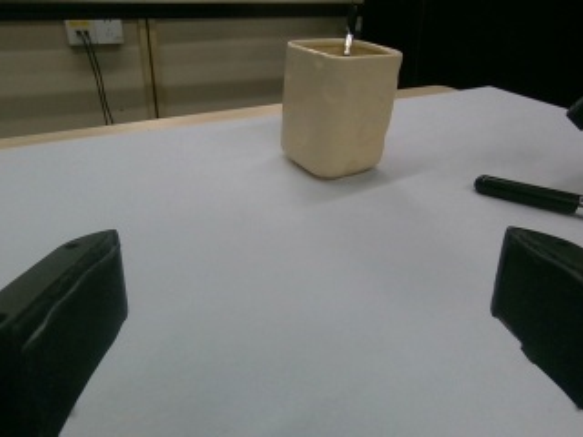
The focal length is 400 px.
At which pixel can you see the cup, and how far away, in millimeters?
[339, 104], 322 millimeters

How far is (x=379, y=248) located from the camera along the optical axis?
284mm

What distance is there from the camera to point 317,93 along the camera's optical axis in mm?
324

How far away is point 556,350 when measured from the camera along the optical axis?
80 mm

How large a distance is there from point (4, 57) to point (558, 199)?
4.696 feet

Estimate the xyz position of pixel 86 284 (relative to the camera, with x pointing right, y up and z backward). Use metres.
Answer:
(-0.038, -0.012, -0.071)

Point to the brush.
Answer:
(563, 199)

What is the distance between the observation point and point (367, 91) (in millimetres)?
328

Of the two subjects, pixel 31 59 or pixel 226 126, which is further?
pixel 31 59

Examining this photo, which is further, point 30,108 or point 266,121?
point 30,108

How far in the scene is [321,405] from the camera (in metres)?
0.18

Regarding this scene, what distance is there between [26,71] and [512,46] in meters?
1.48

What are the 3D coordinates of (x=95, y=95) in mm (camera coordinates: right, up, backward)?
(-680, 427, -1330)

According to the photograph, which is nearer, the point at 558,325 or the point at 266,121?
the point at 558,325

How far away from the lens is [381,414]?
177mm

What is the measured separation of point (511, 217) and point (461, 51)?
123.8 cm

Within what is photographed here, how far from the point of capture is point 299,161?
1.223ft

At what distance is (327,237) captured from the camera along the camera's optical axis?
29.1cm

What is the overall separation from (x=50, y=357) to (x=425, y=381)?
17.8 cm
